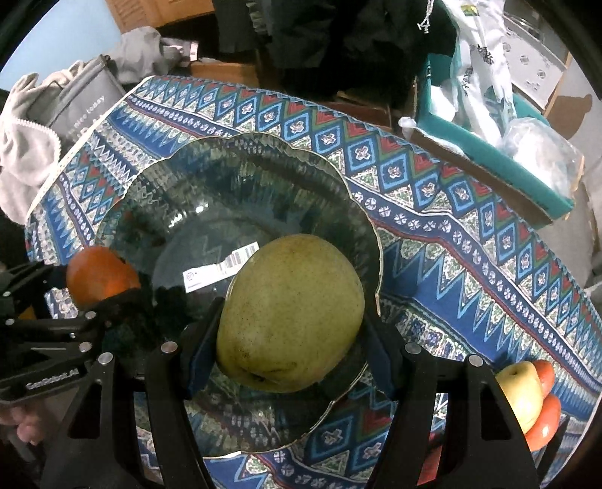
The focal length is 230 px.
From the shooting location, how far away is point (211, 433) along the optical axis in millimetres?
132

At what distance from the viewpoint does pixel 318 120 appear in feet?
0.705

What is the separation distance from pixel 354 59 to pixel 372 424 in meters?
0.590

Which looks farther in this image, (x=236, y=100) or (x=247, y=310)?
(x=236, y=100)

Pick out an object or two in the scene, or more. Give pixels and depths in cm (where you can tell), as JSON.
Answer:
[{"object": "teal box", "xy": [489, 151]}, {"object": "white barcode sticker", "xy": [222, 265], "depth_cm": 19.0}, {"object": "green-yellow mango", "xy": [292, 312], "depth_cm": 7.9}, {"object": "grey bag", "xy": [79, 109]}, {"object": "plate", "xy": [241, 169], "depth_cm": 20.6}, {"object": "yellow apple", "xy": [521, 391]}]

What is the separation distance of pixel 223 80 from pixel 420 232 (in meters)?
0.805

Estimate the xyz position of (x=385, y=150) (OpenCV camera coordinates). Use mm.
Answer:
(88, -88, 194)

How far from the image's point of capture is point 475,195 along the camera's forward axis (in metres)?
0.152

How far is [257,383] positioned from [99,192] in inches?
13.43

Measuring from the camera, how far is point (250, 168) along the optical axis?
20.1cm

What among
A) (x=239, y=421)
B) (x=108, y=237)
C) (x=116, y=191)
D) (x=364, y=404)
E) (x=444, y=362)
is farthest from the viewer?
(x=116, y=191)

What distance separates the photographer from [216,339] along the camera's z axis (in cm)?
8.6

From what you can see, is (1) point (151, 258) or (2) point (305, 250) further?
(1) point (151, 258)

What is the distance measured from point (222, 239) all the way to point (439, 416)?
238 millimetres

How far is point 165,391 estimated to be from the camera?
0.050 m

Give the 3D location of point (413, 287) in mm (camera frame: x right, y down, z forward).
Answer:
(81, 29, 137)

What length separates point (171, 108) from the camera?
0.276 meters

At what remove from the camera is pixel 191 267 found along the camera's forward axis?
0.636 ft
